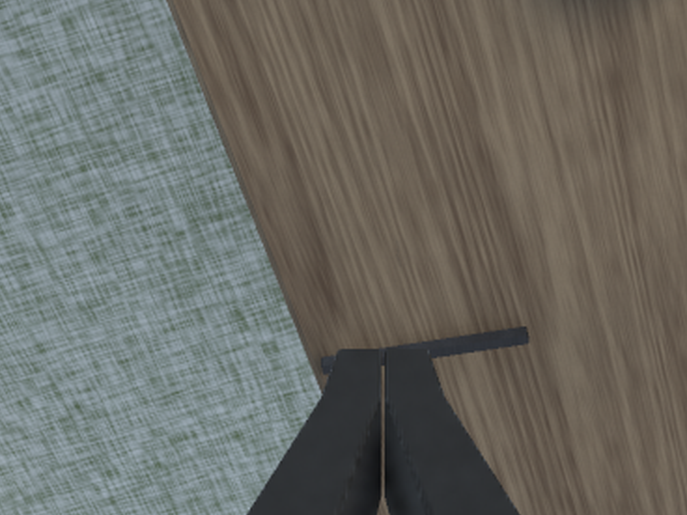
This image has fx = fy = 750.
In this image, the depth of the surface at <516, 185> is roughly 18.2 cm.
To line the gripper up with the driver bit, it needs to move 1.8 cm right.
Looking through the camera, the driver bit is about 19.0 cm away.
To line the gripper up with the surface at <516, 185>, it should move 3.2 cm right and 4.0 cm up.
